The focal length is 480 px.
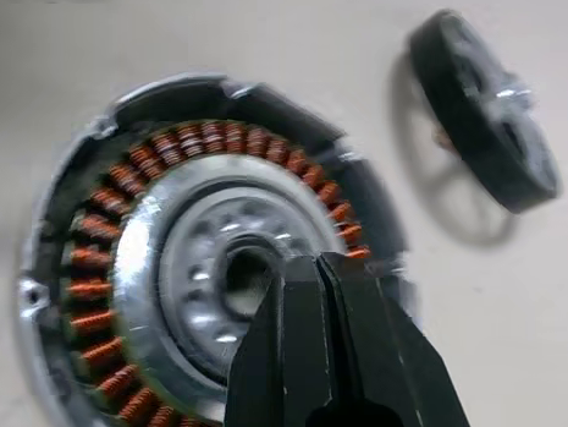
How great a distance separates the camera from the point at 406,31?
0.204 metres

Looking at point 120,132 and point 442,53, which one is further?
point 442,53

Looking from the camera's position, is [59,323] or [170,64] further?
[170,64]

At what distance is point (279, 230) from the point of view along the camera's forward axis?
11.9 centimetres

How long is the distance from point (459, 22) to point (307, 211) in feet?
0.399

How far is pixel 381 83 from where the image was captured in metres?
0.187

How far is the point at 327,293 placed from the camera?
8.3 cm

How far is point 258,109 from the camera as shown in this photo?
0.440 feet

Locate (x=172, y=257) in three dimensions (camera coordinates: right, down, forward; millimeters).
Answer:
(-24, 9, 102)

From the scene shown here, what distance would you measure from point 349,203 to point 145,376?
7.1 cm

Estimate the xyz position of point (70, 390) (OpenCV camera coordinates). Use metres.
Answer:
(-0.041, 0.034, 0.089)

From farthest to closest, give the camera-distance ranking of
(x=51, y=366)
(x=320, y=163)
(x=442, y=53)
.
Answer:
(x=442, y=53) → (x=320, y=163) → (x=51, y=366)

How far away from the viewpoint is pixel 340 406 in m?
0.062

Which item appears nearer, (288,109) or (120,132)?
(120,132)

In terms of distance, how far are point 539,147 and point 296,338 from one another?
0.560ft

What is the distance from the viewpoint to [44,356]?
89mm

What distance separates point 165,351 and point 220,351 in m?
0.012

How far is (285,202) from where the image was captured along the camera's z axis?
120 millimetres

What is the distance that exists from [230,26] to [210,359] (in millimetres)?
102

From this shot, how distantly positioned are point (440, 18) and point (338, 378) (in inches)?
6.34

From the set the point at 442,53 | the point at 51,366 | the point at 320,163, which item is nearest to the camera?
the point at 51,366

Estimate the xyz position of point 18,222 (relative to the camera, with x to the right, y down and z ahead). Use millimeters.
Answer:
(-60, 2, 106)

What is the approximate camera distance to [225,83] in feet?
0.429
